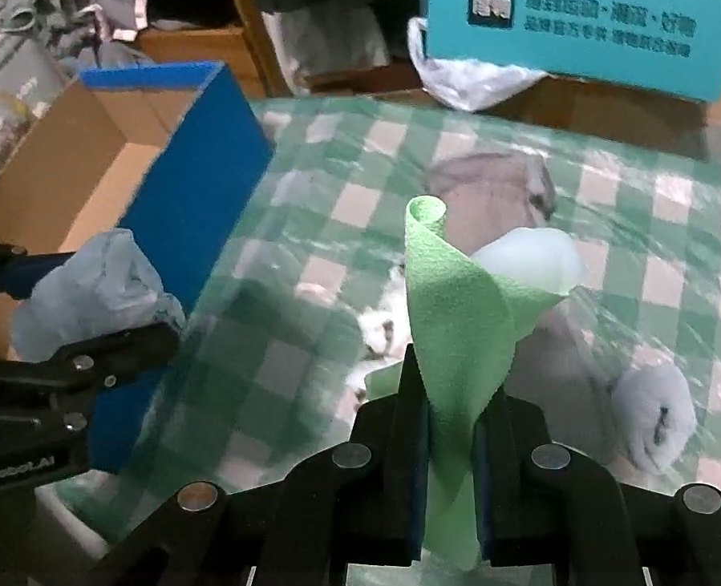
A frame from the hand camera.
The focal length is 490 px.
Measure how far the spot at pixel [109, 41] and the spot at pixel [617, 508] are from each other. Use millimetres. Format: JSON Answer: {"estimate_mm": 1248}
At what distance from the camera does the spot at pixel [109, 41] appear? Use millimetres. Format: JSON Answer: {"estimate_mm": 945}
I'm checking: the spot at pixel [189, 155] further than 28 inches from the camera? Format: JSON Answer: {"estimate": false}
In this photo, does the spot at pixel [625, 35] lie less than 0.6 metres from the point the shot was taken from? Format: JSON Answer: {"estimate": true}
